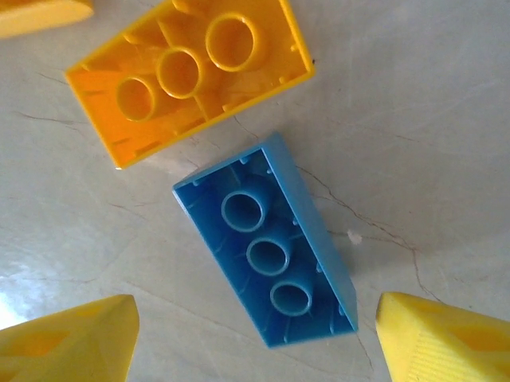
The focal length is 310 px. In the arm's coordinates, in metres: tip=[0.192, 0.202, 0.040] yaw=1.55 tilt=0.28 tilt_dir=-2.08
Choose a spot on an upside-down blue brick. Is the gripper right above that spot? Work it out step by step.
Upside-down blue brick: at (267, 247)
Going straight down, the gripper lands at: (262, 292)
Offset right in the image ≈ 0.001 m
Offset up in the image ≈ 0.014 m
Image right, in the arm's axes = (cos(yaw), sin(yaw)) = (cos(1.55), sin(1.55)) = (0.021, 1.000)
Image up, in the arm's axes = (-sin(yaw), cos(yaw)) = (-1.000, 0.021)
Move = offset right × image right + offset up × image up = 0.001 × (0.021, 1.000) + 0.014 × (-1.000, 0.021) = (-0.014, 0.001) m
New position = tip + move = (0.192, 0.202) + (-0.014, 0.001) = (0.178, 0.203) m
Length of the move = √((-0.014)² + 0.001²) = 0.014 m
Lined up (within 0.02 m)? 0.014 < 0.02, so yes
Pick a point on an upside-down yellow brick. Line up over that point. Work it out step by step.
Upside-down yellow brick: at (187, 76)
Going straight down, the gripper lands at: (262, 292)
Offset right in the image ≈ -0.021 m
Offset up in the image ≈ 0.066 m
Image right, in the arm's axes = (cos(yaw), sin(yaw)) = (cos(1.55), sin(1.55)) = (0.021, 1.000)
Image up, in the arm's axes = (-sin(yaw), cos(yaw)) = (-1.000, 0.021)
Move = offset right × image right + offset up × image up = -0.021 × (0.021, 1.000) + 0.066 × (-1.000, 0.021) = (-0.066, -0.020) m
New position = tip + move = (0.192, 0.202) + (-0.066, -0.020) = (0.126, 0.182) m
Length of the move = √((-0.066)² + (-0.020)²) = 0.069 m
Lined up to begin with (within 0.02 m)? 0.069 ≥ 0.02, so no
